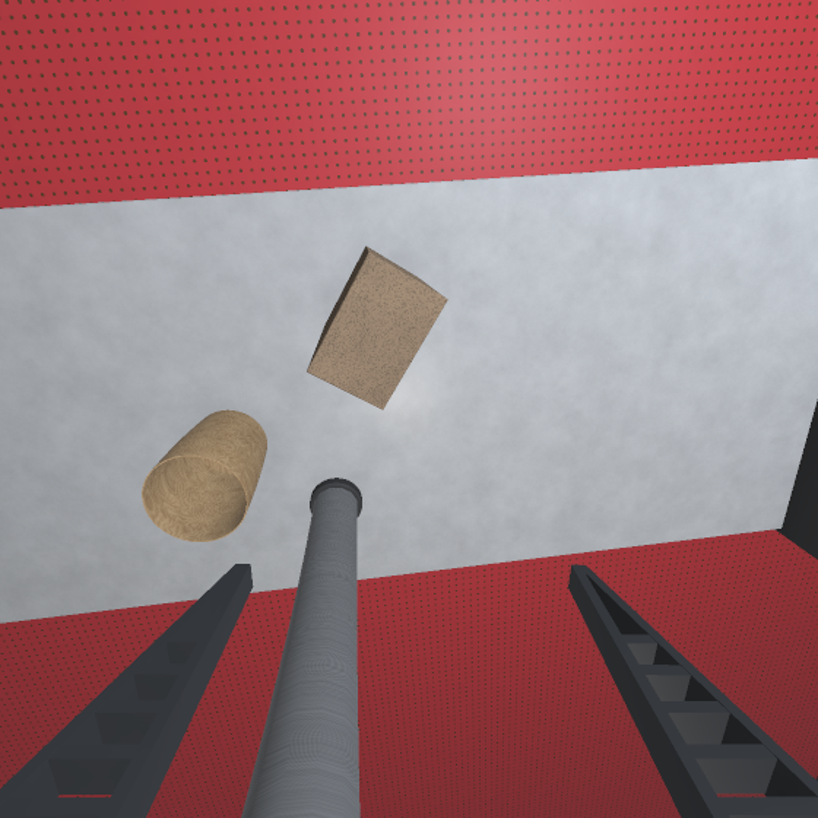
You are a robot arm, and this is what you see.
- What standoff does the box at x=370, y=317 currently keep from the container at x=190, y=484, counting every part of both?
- 187 millimeters
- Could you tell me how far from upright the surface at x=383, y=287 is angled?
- 90°
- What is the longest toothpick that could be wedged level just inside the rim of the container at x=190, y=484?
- 126 millimeters
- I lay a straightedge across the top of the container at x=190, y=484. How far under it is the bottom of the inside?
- 170 millimeters
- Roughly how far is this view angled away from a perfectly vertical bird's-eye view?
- 22°
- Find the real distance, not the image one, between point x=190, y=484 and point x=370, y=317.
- 438 millimeters
